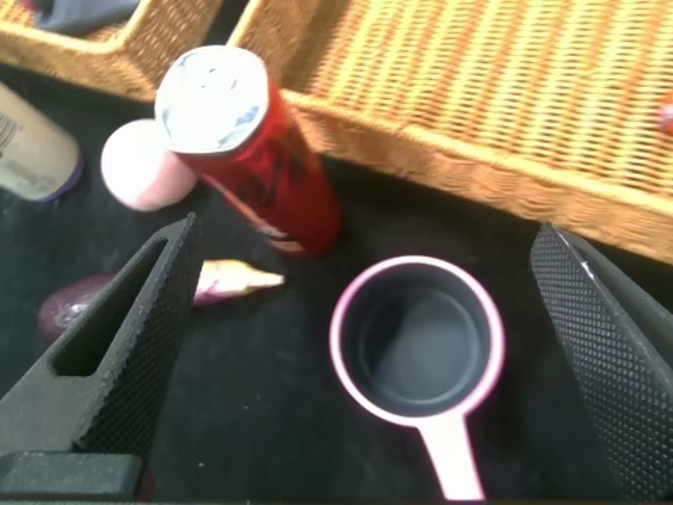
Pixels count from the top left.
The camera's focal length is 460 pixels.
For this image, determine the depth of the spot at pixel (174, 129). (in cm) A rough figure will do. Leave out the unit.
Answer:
19
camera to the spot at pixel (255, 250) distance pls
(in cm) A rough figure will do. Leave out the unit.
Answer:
33
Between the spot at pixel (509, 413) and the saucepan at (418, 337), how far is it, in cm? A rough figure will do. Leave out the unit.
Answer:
7
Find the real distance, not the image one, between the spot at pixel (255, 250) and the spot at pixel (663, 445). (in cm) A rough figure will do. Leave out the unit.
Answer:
28
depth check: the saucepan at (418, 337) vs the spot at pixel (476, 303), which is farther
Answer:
saucepan at (418, 337)
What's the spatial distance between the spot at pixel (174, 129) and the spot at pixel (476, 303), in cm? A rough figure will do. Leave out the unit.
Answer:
17
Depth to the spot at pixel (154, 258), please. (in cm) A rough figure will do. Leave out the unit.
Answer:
11
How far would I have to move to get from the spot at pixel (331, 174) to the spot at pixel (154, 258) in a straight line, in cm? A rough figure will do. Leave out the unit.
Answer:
24
